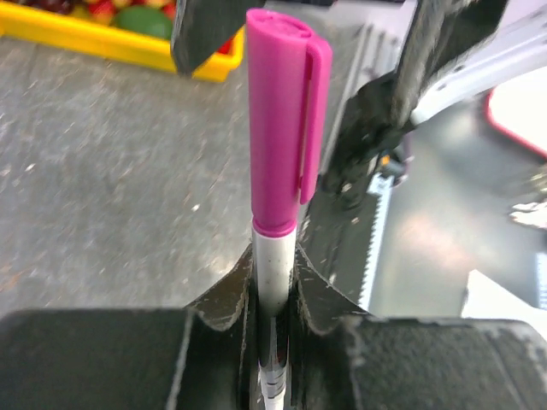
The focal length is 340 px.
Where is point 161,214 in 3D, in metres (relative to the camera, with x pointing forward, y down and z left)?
(0.438, 0.012, 0.153)

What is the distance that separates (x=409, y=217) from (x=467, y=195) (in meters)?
0.15

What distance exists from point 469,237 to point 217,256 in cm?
45.1

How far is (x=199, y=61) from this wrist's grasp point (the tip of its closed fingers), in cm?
9.0

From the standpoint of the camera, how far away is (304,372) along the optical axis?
0.07 m

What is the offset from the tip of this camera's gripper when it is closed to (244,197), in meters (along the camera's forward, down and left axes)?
(0.335, -0.031, 0.047)

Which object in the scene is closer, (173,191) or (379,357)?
(379,357)

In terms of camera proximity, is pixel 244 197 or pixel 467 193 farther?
pixel 467 193

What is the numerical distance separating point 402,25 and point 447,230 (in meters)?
0.43

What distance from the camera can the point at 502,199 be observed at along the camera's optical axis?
2.160ft

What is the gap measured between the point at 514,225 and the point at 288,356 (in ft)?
2.27

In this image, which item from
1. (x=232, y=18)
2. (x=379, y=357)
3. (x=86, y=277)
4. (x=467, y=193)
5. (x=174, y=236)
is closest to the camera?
(x=379, y=357)

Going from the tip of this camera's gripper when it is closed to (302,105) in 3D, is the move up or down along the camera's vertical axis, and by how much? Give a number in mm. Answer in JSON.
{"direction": "up", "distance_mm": 37}

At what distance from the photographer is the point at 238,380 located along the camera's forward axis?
66 mm

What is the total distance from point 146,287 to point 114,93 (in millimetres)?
276

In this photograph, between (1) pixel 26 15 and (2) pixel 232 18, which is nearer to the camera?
(2) pixel 232 18

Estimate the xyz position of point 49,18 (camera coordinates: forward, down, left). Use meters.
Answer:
(0.408, -0.231, 0.281)

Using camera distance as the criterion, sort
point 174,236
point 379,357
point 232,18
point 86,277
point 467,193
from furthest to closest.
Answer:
point 467,193, point 174,236, point 86,277, point 232,18, point 379,357

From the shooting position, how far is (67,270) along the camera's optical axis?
0.38m

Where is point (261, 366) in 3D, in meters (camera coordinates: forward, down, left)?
(0.122, 0.059, 0.006)

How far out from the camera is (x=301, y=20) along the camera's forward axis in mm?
642

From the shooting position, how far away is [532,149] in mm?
741

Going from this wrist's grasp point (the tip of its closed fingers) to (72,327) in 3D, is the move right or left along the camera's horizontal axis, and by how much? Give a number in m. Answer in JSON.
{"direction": "left", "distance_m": 0.018}

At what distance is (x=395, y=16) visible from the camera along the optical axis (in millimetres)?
673

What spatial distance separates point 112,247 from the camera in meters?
0.41

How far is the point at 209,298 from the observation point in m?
0.09

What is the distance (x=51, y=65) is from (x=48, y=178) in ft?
0.55
